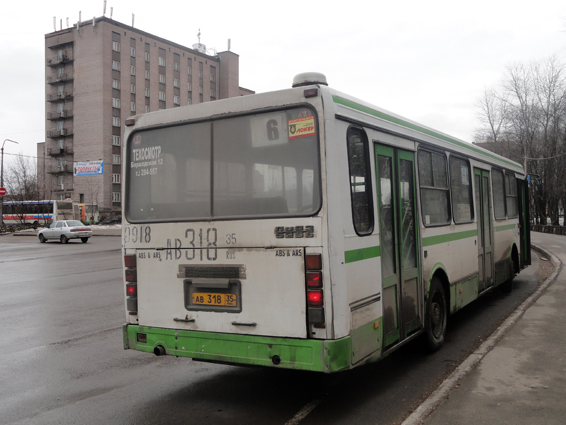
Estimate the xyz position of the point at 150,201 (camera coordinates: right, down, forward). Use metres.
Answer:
(-1.37, -0.12, 5.39)

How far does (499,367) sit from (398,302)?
1.31 meters

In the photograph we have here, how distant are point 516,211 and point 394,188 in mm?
7253

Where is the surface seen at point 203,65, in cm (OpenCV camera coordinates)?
(-1228, -2264, 7981)

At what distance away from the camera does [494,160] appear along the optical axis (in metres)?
10.1

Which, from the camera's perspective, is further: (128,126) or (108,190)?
(108,190)

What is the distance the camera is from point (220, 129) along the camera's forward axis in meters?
5.00

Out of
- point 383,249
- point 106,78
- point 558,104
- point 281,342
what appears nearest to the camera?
point 281,342

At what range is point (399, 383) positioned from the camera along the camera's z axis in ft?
18.2

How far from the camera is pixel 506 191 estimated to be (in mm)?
10836

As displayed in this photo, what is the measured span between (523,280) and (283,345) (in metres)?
11.2

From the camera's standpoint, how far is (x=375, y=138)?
5281 millimetres

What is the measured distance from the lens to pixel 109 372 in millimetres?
6160

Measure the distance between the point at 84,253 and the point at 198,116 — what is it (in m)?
22.4

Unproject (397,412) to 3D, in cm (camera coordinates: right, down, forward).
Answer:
(104, 180, 469)

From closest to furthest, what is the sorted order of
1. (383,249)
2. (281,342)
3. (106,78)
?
1. (281,342)
2. (383,249)
3. (106,78)

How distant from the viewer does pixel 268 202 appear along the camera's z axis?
15.4ft

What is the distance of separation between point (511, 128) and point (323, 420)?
59070 millimetres

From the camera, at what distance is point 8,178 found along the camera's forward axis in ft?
222

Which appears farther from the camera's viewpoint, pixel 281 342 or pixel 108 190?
pixel 108 190

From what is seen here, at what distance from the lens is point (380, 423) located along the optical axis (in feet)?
14.5

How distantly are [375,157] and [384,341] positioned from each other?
1.84 m

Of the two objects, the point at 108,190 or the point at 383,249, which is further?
the point at 108,190
